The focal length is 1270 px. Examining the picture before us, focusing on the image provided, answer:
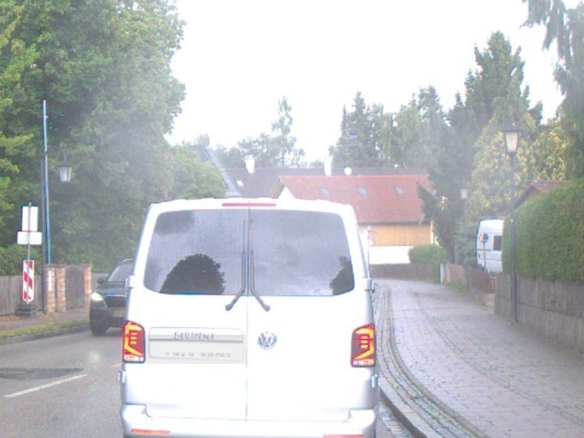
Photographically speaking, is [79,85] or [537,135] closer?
[79,85]

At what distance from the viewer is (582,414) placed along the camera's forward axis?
12.0 meters

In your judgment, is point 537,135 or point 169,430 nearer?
point 169,430

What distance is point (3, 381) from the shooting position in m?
16.0

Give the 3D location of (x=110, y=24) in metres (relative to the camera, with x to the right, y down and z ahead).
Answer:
(-6.12, -6.27, 42.61)

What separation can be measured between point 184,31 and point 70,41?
12.3 meters

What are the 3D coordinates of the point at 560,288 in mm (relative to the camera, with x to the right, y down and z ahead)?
(4601, 1146, 22541)

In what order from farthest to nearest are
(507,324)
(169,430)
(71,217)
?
(71,217) > (507,324) > (169,430)

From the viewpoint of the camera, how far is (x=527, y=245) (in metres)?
26.7

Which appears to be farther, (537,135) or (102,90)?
(537,135)

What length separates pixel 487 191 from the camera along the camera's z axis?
55.5m

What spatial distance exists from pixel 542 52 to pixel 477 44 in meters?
39.5

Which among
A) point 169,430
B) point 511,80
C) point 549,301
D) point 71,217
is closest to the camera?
point 169,430

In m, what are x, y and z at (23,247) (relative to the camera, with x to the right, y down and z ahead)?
(-7.78, 0.78, 36.29)

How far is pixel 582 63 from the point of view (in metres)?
21.5

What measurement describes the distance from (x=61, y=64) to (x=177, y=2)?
1391cm

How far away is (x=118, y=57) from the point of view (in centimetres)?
4332

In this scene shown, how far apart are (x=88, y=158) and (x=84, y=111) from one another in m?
3.28

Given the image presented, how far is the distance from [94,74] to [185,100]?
12385 millimetres

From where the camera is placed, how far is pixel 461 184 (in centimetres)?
5941

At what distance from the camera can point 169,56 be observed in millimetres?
53987

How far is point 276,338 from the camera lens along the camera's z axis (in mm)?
8522

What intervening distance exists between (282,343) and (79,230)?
3339 centimetres
